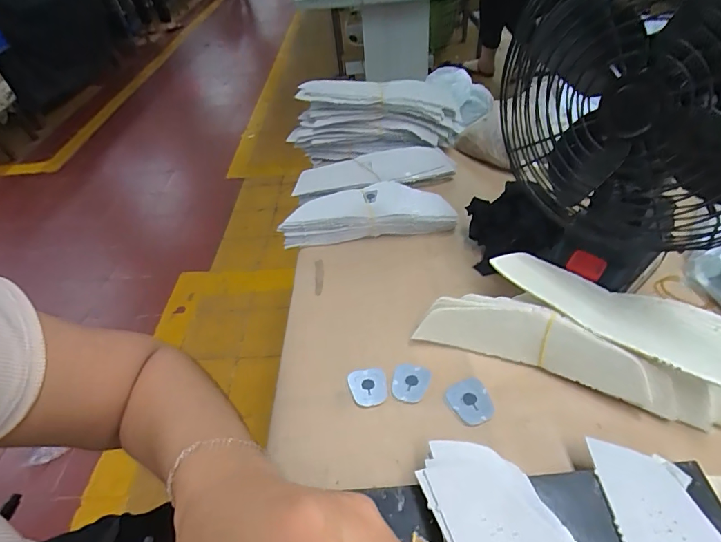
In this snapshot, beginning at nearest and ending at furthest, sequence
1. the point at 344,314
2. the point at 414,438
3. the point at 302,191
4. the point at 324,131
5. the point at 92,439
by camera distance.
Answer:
1. the point at 92,439
2. the point at 414,438
3. the point at 344,314
4. the point at 302,191
5. the point at 324,131

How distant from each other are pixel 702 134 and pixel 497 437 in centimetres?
26.3

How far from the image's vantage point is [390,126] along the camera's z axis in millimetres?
606

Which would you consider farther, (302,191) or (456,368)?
(302,191)

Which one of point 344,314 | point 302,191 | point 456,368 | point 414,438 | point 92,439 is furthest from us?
point 302,191

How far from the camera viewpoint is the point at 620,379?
342 mm

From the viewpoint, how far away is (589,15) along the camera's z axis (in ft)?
0.896

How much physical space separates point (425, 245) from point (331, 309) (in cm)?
13.7

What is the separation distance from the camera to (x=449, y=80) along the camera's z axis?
0.662m

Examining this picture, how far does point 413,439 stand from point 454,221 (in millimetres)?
262

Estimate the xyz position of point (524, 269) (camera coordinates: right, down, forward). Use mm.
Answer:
(148, -1, 385)

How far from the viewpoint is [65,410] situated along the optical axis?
0.268 metres

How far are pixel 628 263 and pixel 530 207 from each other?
0.116 meters

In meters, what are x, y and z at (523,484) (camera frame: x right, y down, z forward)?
(0.101, 0.132, 0.264)

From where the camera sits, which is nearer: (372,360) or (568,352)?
(568,352)

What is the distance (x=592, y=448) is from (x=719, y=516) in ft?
0.248

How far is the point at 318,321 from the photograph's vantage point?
443mm

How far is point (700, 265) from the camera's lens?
1.411 feet

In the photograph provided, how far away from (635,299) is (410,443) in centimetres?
22.9

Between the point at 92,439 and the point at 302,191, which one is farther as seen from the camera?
the point at 302,191

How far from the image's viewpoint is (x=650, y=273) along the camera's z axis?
1.453 ft

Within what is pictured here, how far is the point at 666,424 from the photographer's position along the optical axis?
33.5cm

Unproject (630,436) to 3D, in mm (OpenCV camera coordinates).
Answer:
(209, 128, 331)
